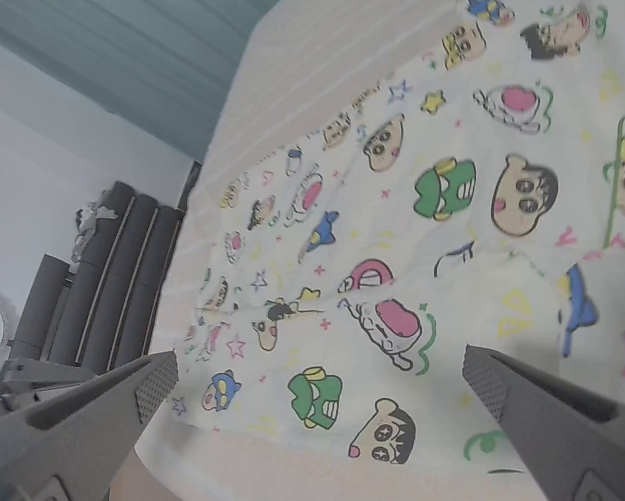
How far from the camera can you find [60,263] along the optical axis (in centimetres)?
149.4

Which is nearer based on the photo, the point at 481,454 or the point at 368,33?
the point at 481,454

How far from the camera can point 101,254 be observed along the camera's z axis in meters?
1.64

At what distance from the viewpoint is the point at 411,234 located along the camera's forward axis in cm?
20.6

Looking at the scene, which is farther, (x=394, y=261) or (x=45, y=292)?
(x=45, y=292)

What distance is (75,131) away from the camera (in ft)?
5.39

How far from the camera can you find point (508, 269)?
0.14 meters

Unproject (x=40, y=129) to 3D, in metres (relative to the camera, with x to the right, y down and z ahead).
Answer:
(-1.793, -0.718, 1.469)

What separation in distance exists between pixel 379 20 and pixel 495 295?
39.7 cm

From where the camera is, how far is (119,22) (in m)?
1.25

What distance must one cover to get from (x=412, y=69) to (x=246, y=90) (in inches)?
21.91

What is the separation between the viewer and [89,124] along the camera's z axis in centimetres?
171.5

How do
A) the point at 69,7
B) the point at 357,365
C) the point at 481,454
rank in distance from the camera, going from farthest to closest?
the point at 69,7
the point at 357,365
the point at 481,454

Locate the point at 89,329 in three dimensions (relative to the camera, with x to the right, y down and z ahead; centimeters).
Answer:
(-127.0, 49.1, 151.3)

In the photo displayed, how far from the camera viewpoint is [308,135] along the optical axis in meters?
0.34

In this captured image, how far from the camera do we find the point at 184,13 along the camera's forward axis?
1.25 m

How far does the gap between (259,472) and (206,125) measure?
2212 millimetres

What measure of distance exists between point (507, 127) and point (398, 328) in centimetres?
14.9

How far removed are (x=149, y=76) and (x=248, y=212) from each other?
1.86 meters

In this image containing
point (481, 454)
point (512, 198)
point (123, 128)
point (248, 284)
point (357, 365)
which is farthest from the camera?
point (123, 128)

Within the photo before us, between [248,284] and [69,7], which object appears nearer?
[248,284]

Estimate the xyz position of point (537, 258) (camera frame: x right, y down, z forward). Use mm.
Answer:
(115, 7, 136)

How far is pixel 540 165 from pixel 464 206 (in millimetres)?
53
